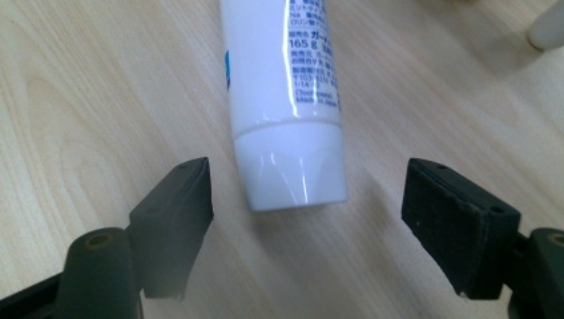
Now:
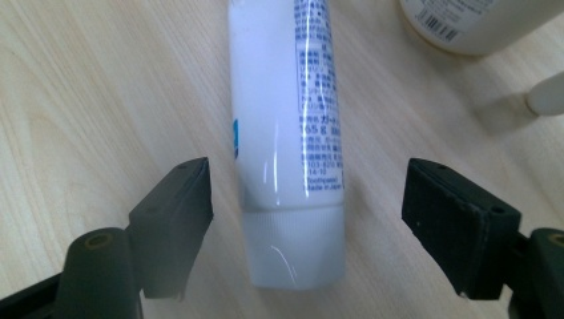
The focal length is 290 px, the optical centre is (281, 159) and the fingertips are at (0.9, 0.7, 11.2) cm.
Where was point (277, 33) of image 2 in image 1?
out of view
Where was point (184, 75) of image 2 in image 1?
[177, 32]
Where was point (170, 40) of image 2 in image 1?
[164, 1]
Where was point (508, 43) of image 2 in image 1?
out of view
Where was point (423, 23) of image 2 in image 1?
out of view
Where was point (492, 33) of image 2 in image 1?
out of view
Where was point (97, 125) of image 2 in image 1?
[93, 83]
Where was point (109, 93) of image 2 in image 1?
[105, 53]
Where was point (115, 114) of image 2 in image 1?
[110, 72]
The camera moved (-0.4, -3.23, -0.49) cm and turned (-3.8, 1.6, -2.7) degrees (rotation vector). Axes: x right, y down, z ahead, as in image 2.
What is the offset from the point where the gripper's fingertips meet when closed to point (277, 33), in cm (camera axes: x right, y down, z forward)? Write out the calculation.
Same point in image 1: out of view, so can't triangulate
Depth by eye ≈ 9.8 cm
Right of the camera = (x − centre x) × depth / focal length = (277 − 281) × 9.8 / 290 = -0.1 cm
Down from the camera = (y − centre y) × depth / focal length = (33 − 159) × 9.8 / 290 = -4.3 cm
From the fingertips = (right, down, depth) − fingertips = (-0.1, -4.3, 9.8) − (0.9, 0.7, 11.2) = (-1.0, -5.0, -1.4) cm
If I closed now, would that point be between the fingertips? no
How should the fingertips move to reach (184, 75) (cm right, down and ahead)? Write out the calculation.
Same point in image 1: (177, 32)
Lens distortion: small
Corrected for the turn = (177, 32) rotated by (3.8, -1.6, 2.7) degrees = (171, 2)
Disparity in y = 2 − 75 = -73 px
Pixels from centre = 2 − 159 = -157 px
Depth = (focal length × move down − pixels from centre × move ahead) / disparity = (290 × (-3.23) − (-157) × (-0.49)) / (-73) = (-936.7 − 76.93) / (-73) = -1013.63 / (-73) = 13.9 cm
Right of the camera = (x − centre x) × depth / focal length = (184 − 281) × 13.9 / 290 = -4.6 cm
Down from the camera = (y − centre y) × depth / focal length = (75 − 159) × 13.9 / 290 = -4.0 cm
From the fingertips = (right, down, depth) − fingertips = (-4.6, -4.0, 13.9) − (0.9, 0.7, 11.2) = (-5.5, -4.7, 2.7) cm
If I closed now, would that point be between the fingertips? no
